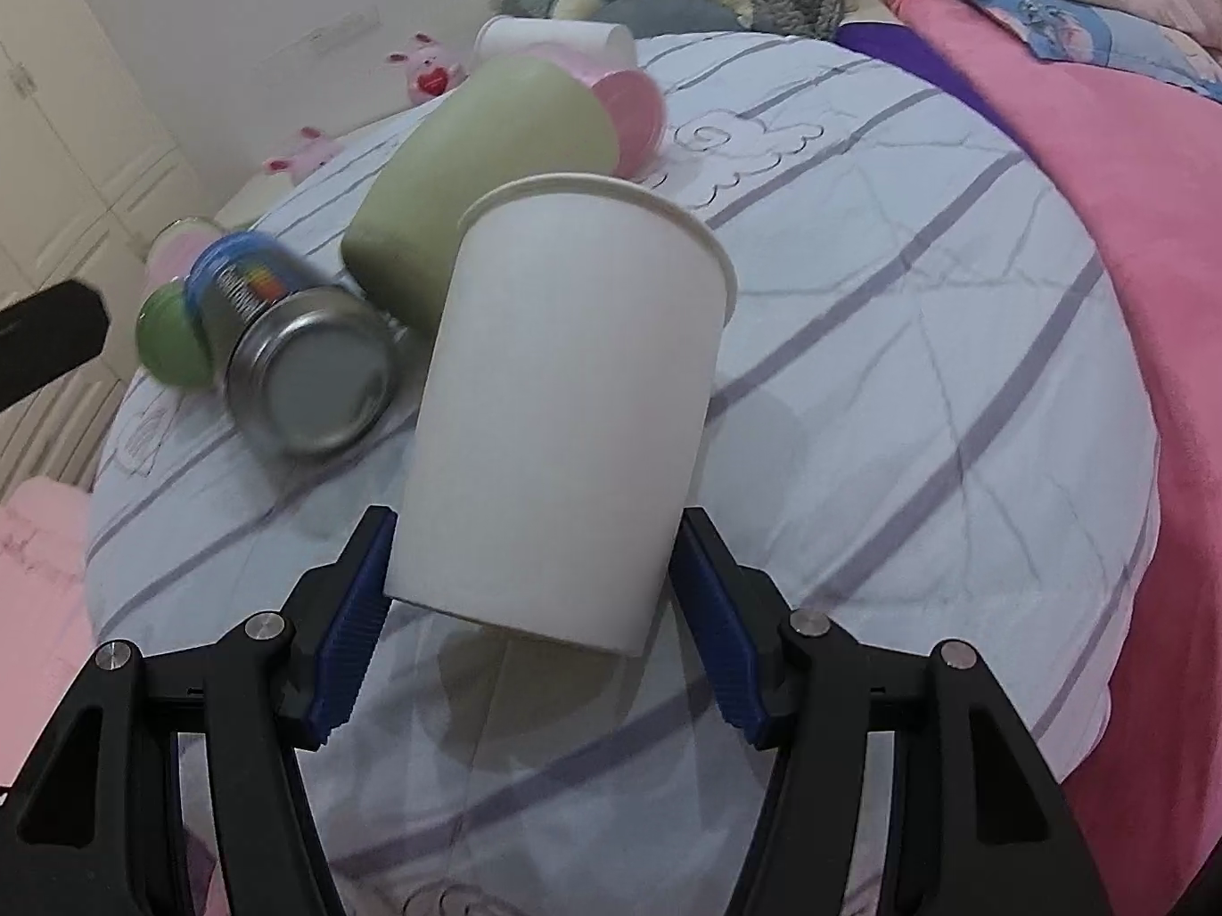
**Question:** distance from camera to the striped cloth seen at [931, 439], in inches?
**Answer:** Close to 4.2 inches.

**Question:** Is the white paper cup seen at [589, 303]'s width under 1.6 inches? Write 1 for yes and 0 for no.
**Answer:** 0

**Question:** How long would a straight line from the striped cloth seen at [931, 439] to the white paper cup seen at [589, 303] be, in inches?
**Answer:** The distance is about 3.6 inches.

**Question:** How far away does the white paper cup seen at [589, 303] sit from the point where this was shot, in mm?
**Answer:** 99 millimetres or so.

